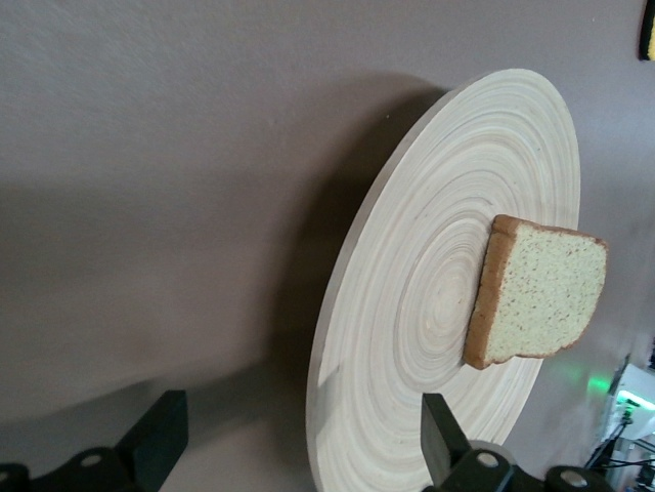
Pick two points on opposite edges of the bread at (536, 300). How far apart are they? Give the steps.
Real size: about 10.8 cm
Edges: (523, 357), (554, 227)
Size in the image = sqrt((554 - 523)^2 + (357 - 227)^2) = 134 px
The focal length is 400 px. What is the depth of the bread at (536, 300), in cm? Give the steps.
Distance = focal length * real size / size in the image = 400 * 10.8 / 134 = 32.2 cm
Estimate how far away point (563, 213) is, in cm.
33.2
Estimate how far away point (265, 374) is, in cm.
19.5
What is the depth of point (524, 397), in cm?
36.4
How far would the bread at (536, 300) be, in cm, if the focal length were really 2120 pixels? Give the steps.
Distance = focal length * real size / size in the image = 2120 * 10.8 / 134 = 170.9 cm
